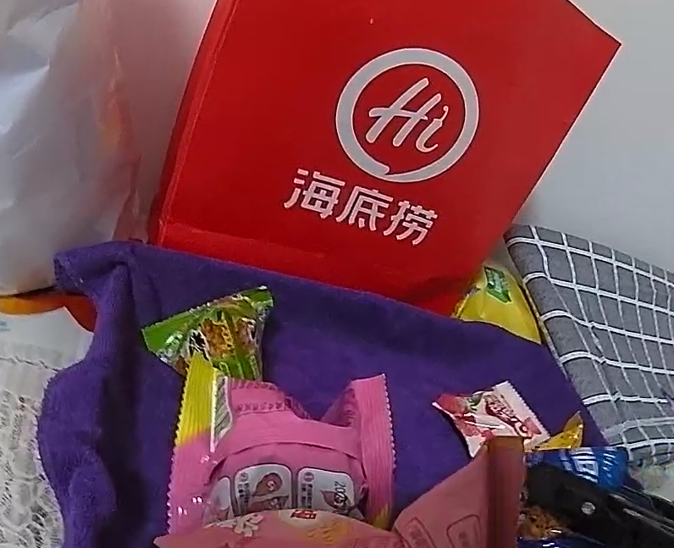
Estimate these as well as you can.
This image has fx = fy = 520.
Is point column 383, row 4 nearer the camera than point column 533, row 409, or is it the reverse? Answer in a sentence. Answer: Between point column 383, row 4 and point column 533, row 409, the one more in the foreground is point column 383, row 4.
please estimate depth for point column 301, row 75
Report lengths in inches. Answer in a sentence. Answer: The image puts point column 301, row 75 at a depth of 10.3 inches.
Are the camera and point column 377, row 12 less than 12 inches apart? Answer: yes
